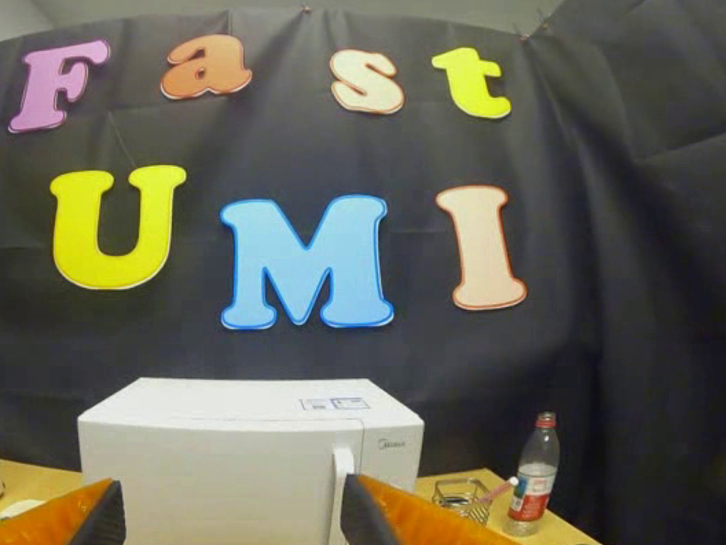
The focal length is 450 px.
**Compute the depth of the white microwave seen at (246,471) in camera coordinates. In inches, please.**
About 16.8 in

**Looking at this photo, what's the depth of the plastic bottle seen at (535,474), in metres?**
About 0.536 m

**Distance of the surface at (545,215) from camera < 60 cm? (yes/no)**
No

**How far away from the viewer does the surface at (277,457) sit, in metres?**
About 0.435 m

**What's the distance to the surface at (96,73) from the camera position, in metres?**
About 0.902 m

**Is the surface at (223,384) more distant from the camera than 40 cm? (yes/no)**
Yes

